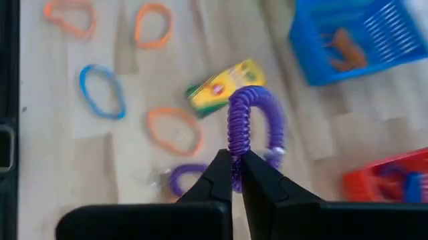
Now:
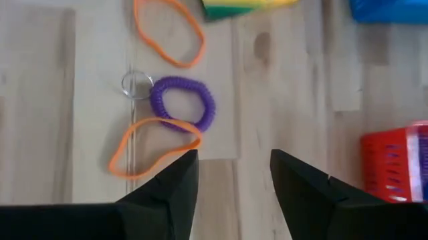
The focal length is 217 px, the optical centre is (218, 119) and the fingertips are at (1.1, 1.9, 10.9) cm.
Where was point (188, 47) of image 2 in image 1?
[190, 139]
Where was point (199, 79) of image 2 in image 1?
[201, 161]
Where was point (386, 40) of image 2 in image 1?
[341, 94]
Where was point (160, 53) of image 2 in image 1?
[172, 148]
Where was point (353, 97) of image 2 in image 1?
[326, 144]
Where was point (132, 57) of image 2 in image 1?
[153, 156]
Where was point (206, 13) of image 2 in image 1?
[199, 112]
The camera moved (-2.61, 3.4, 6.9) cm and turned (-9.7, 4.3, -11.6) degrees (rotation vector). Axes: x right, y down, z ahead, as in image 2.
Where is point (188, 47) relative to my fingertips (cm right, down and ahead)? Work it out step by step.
In image 1: (190, 139)
Lens distortion: small
Without the rotation = (190, 139) rotated by (9.7, -4.3, 11.6) degrees = (174, 95)
Disparity in y = 95 - 47 = 48 px
Pixels from centre = 95 - 119 = -24 px
Depth = (focal length · move down - pixels from centre · move ahead) / disparity = (217 · 3.4 - (-24) · 6.9) / 48 = (737.8 - (-165.6)) / 48 = 903.4 / 48 = 18.8 cm
Right of the camera = (x - centre x) · depth / focal length = (188 - 218) · 18.8 / 217 = -2.6 cm
Down from the camera = (y - centre y) · depth / focal length = (47 - 119) · 18.8 / 217 = -6.2 cm
From the fingertips = (right, down, depth) - fingertips = (-2.6, -6.2, 18.8) - (1.1, 1.9, 10.9) = (-3.7, -8.1, 7.9) cm
Between the fingers? no
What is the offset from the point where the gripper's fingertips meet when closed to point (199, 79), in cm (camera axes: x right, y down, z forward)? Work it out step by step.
In image 1: (201, 161)
Lens distortion: small
Without the rotation = (201, 161) rotated by (9.7, -4.3, 11.6) degrees = (181, 118)
Disparity in y = 118 - 79 = 39 px
Pixels from centre = 118 - 119 = -1 px
Depth = (focal length · move down - pixels from centre · move ahead) / disparity = (217 · 3.4 - (-1) · 6.9) / 39 = (737.8 - (-6.9)) / 39 = 744.7 / 39 = 19.1 cm
Right of the camera = (x - centre x) · depth / focal length = (199 - 218) · 19.1 / 217 = -1.7 cm
Down from the camera = (y - centre y) · depth / focal length = (79 - 119) · 19.1 / 217 = -3.5 cm
From the fingertips = (right, down, depth) - fingertips = (-1.7, -3.5, 19.1) - (1.1, 1.9, 10.9) = (-2.8, -5.4, 8.2) cm
Between the fingers? no
